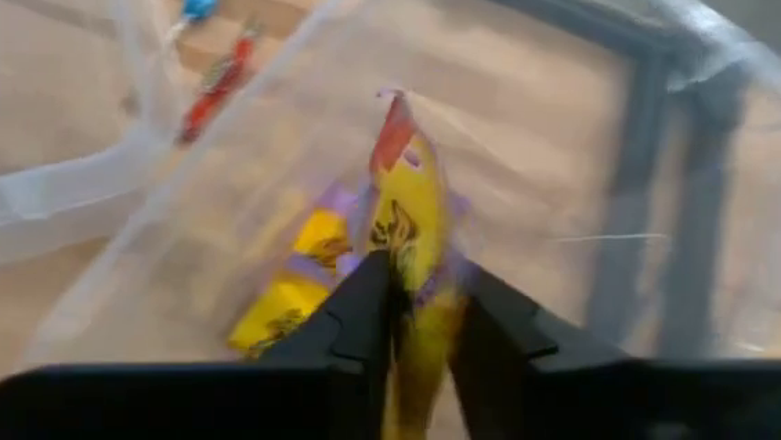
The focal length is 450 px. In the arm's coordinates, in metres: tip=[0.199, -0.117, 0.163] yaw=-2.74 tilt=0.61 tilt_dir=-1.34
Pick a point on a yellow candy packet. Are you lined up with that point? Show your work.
Yellow candy packet: at (402, 224)
Going straight down, the gripper lands at: (421, 267)
Offset right in the picture ≈ -0.005 m
Offset up in the picture ≈ 0.008 m
Picture right, in the arm's axes = (cos(yaw), sin(yaw)) = (cos(-2.74), sin(-2.74)) = (-0.920, -0.391)
Picture up, in the arm's axes = (-sin(yaw), cos(yaw)) = (0.391, -0.920)
Move = offset right · picture right + offset up · picture up = -0.005 · (-0.920, -0.391) + 0.008 · (0.391, -0.920) = (0.008, -0.005) m
Goal = tip + move = (0.199, -0.117) + (0.008, -0.005) = (0.207, -0.122) m
Length of the move = √(0.008² + (-0.005)²) = 0.009 m
Lined up (within 0.02 m)? 0.009 < 0.02, so yes
